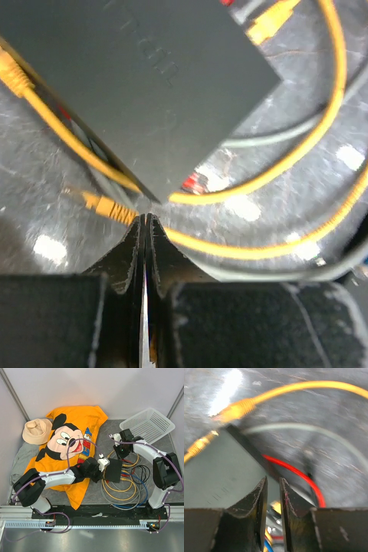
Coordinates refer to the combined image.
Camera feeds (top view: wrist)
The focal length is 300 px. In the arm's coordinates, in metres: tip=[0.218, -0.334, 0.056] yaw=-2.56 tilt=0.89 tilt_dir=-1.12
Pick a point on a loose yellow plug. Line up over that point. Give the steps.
Loose yellow plug: pixel (103, 205)
Spot straight below the gripper: (136, 215)
Error right in the image ≈ -0.021 m
Error up in the image ≈ 0.008 m
Image right, in the arm's axes = (cos(yaw), sin(yaw)) = (cos(-2.56), sin(-2.56)) = (-0.836, -0.549)
Image up, in the arm's axes = (-sin(yaw), cos(yaw)) = (0.549, -0.836)
Move = error right · image right + error up · image up = -0.021 · (-0.836, -0.549) + 0.008 · (0.549, -0.836) = (0.022, 0.005) m
Target = tip + move = (0.218, -0.334) + (0.022, 0.005) = (0.240, -0.329) m
Length of the move = √(0.022² + 0.005²) = 0.023 m
Lined up to begin with (within 0.02 m)? 0.023 ≥ 0.02, so no
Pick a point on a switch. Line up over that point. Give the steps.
Switch: pixel (129, 69)
Spot straight below the gripper: (136, 215)
Error right in the image ≈ -0.008 m
Error up in the image ≈ 0.076 m
Image right, in the arm's axes = (cos(yaw), sin(yaw)) = (cos(-2.56), sin(-2.56)) = (-0.836, -0.549)
Image up, in the arm's axes = (-sin(yaw), cos(yaw)) = (0.549, -0.836)
Move = error right · image right + error up · image up = -0.008 · (-0.836, -0.549) + 0.076 · (0.549, -0.836) = (0.048, -0.059) m
Target = tip + move = (0.218, -0.334) + (0.048, -0.059) = (0.266, -0.393) m
Length of the move = √(0.048² + (-0.059)²) = 0.076 m
Lined up to begin with (within 0.02 m)? 0.076 ≥ 0.02, so no
